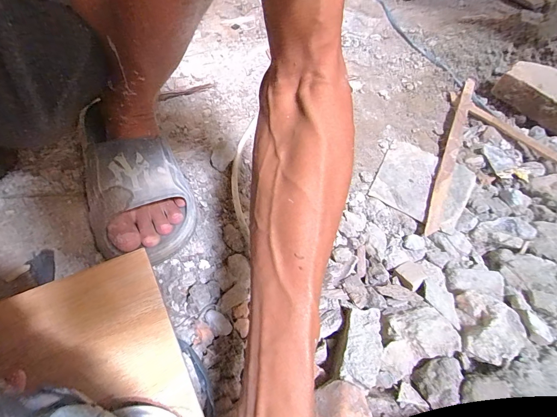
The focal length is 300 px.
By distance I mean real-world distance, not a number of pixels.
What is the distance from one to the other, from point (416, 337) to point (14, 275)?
45.6 cm

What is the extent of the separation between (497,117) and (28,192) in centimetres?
86.8

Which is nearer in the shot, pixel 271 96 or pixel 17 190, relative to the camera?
pixel 271 96

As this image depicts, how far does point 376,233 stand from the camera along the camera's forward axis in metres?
0.443

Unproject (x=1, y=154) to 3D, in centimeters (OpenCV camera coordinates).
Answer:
(-39.6, -7.8, 43.6)

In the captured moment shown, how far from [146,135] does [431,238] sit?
430mm

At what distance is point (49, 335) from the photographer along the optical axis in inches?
9.25

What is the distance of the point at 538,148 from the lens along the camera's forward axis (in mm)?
576

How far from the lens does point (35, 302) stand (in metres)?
0.250

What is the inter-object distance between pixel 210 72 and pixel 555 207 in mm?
698

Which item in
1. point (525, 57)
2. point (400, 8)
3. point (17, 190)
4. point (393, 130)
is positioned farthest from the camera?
point (400, 8)

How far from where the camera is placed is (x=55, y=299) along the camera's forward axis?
0.832ft

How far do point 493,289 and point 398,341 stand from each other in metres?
0.171

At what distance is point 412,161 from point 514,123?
294 mm

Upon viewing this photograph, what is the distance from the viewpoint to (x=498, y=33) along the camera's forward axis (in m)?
0.735

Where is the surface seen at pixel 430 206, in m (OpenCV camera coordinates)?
(0.237, -0.003, 0.476)

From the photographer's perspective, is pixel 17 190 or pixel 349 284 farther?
pixel 17 190

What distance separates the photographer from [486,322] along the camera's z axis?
1.162 feet

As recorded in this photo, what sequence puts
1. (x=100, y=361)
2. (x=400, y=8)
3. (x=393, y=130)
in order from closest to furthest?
(x=100, y=361)
(x=393, y=130)
(x=400, y=8)

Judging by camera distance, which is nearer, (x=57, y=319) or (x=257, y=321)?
(x=257, y=321)

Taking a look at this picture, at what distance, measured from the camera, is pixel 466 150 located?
0.580m

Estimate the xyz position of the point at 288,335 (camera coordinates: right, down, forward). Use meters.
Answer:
(0.006, 0.081, 0.194)

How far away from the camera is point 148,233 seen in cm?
36.9
